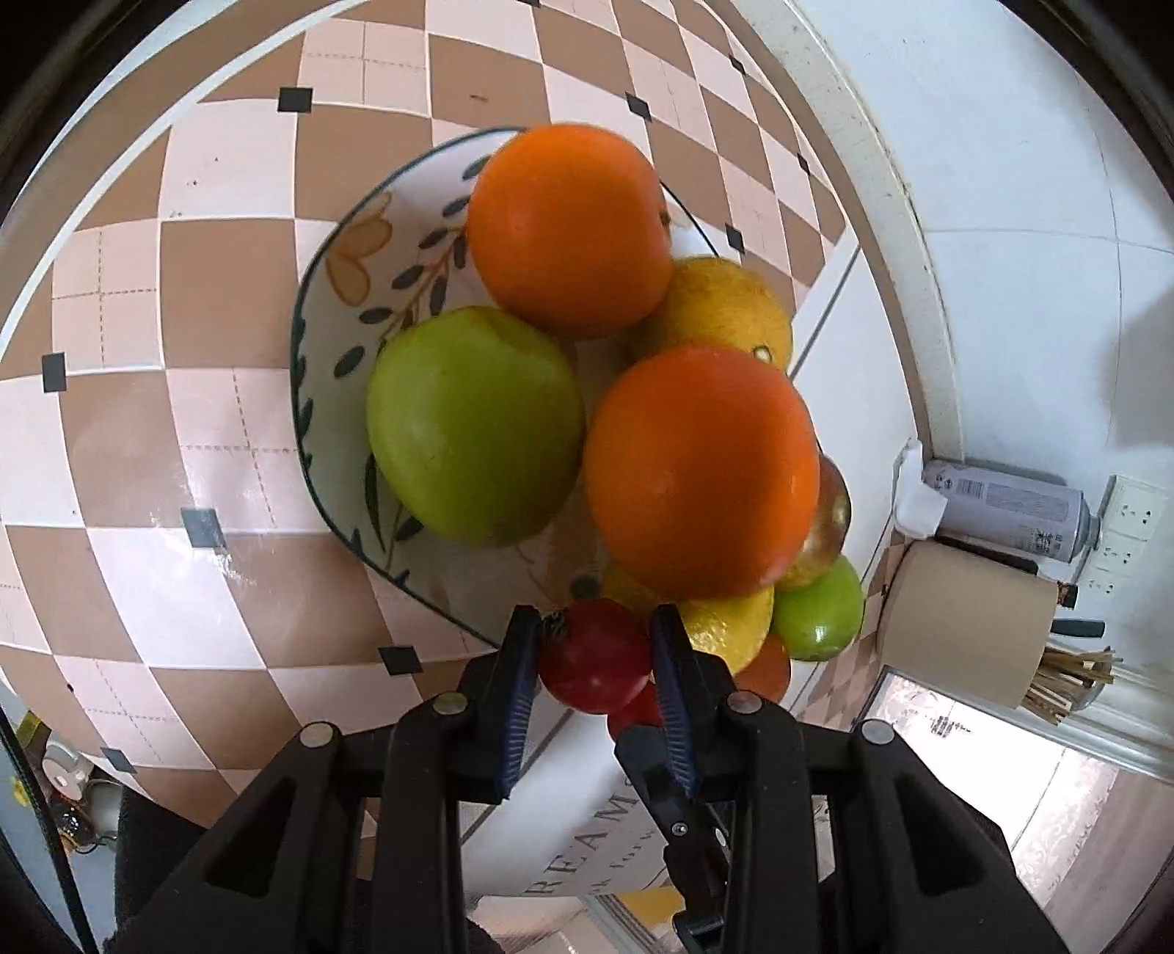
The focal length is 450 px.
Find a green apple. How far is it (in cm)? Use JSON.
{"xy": [475, 405], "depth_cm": 8.6}
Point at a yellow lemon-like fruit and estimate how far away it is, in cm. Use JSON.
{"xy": [715, 303], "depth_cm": 11.5}
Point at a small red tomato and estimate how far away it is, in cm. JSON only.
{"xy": [596, 647], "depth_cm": 10.8}
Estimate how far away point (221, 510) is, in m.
0.102
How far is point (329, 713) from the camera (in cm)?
13.0
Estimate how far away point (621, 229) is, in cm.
8.9
